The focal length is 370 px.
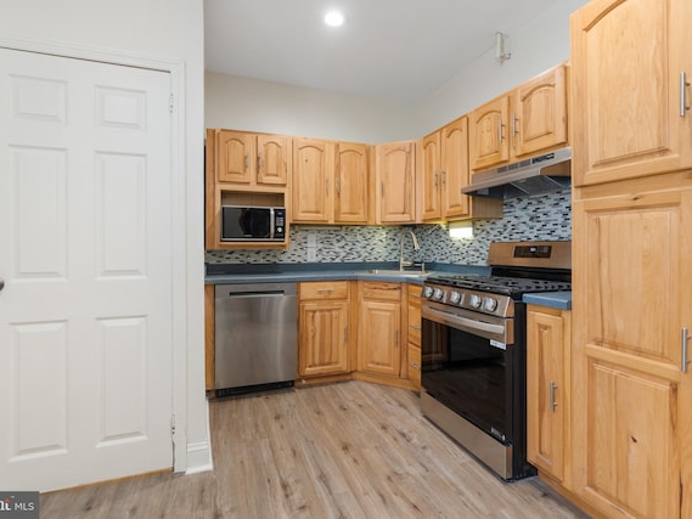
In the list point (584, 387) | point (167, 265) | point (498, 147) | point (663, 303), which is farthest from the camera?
point (498, 147)

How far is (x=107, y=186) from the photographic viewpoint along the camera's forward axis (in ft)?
5.84

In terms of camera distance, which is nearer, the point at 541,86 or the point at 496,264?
the point at 541,86

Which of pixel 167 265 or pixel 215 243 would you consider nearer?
pixel 167 265

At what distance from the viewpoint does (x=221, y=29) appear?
270 centimetres

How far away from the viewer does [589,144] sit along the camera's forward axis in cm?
150

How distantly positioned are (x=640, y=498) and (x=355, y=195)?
9.10 ft

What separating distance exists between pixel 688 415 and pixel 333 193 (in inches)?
108

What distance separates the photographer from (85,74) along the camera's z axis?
5.67ft

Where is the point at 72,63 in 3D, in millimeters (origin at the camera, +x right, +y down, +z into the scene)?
(-1279, -916, 1711)

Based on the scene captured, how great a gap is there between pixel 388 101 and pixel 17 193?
3337mm

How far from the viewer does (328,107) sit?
3712mm

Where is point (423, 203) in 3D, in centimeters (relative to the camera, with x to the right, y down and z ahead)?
(70, -50, 331)

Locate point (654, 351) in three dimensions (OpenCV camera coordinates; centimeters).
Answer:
(107, 32, 128)

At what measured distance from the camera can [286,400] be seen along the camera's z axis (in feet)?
9.23

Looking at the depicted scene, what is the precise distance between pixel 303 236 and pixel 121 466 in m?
2.32

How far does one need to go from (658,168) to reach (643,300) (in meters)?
0.46

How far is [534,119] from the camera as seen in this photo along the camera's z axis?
2.18 metres

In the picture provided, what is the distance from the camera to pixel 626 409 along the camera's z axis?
137 centimetres

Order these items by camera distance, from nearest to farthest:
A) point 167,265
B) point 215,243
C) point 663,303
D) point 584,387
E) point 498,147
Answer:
point 663,303 → point 584,387 → point 167,265 → point 498,147 → point 215,243

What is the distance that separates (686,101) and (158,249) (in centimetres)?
220

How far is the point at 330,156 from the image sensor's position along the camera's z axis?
337 centimetres

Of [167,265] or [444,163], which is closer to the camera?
[167,265]
